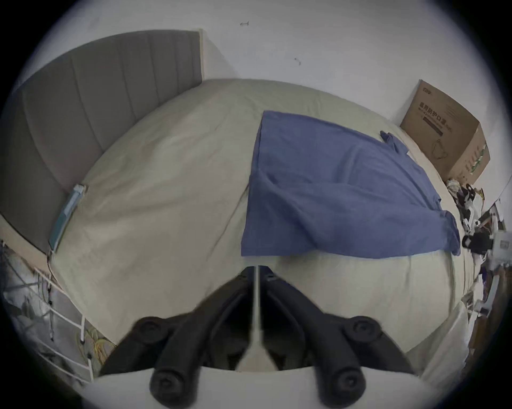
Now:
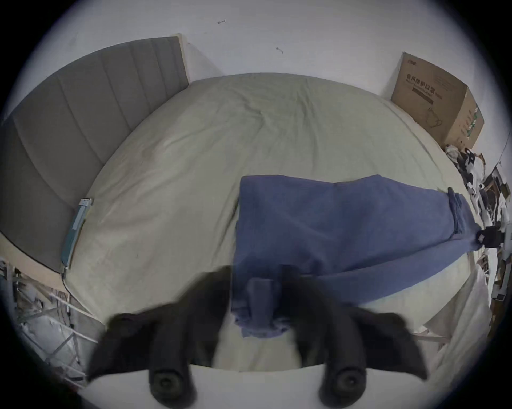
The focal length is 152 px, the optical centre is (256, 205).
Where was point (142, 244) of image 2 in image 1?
[132, 244]
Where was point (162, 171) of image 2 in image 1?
[161, 170]
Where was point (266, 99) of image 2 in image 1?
[276, 109]
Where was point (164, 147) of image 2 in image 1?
[167, 144]
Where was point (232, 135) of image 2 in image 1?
[237, 143]
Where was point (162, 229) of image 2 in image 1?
[154, 232]
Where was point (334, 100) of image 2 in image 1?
[343, 119]
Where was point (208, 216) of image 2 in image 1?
[202, 226]
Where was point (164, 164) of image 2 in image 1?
[165, 163]
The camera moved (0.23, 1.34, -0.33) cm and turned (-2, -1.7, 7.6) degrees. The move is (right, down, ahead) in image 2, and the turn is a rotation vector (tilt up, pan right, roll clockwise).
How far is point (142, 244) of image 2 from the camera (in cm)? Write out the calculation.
Same point in image 1: (132, 244)
Lens distortion: too large to triangulate
Estimated depth ≈ 15.4 cm
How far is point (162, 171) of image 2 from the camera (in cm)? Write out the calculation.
Same point in image 1: (161, 170)
Lens distortion: too large to triangulate
Estimated depth ≈ 22.6 cm
